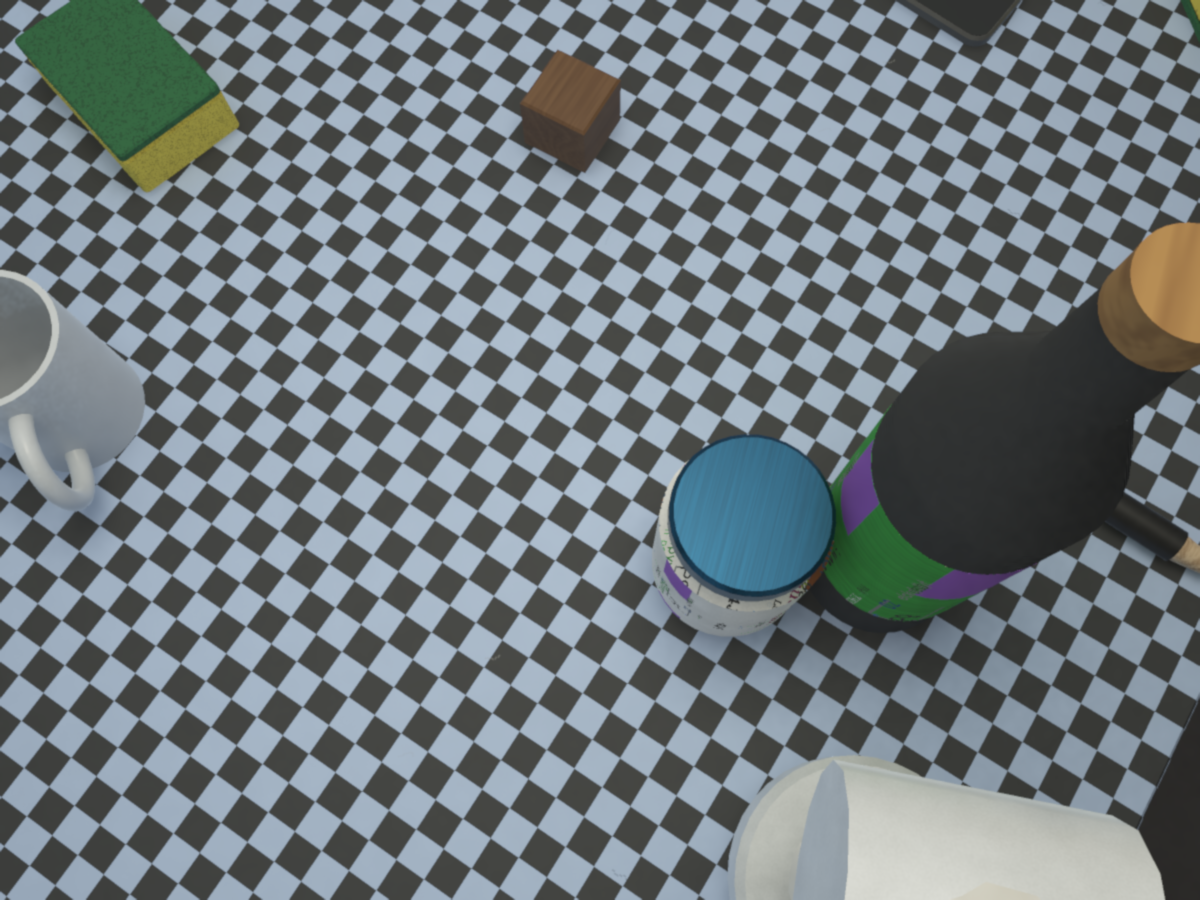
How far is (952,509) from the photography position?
1.113 ft

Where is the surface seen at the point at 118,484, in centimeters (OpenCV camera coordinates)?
(-24.2, 1.7, 54.3)

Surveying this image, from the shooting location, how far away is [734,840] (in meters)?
0.482

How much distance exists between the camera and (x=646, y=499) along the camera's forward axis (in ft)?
1.770

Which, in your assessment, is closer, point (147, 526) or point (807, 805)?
point (807, 805)

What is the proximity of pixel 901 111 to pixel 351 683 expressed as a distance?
1.395ft

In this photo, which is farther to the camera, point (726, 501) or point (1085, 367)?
point (726, 501)

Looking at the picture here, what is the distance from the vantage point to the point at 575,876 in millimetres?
488

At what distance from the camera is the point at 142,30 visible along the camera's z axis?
22.79 inches

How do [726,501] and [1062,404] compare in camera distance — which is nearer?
[1062,404]

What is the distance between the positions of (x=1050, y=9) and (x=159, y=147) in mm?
505

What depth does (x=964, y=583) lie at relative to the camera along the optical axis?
1.288 feet

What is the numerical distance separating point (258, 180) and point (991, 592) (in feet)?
1.447

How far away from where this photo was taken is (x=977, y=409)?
1.050 feet

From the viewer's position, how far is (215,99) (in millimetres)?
575

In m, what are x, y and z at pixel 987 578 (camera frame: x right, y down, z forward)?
(0.137, 0.045, 0.383)

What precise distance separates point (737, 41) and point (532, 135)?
5.34 inches
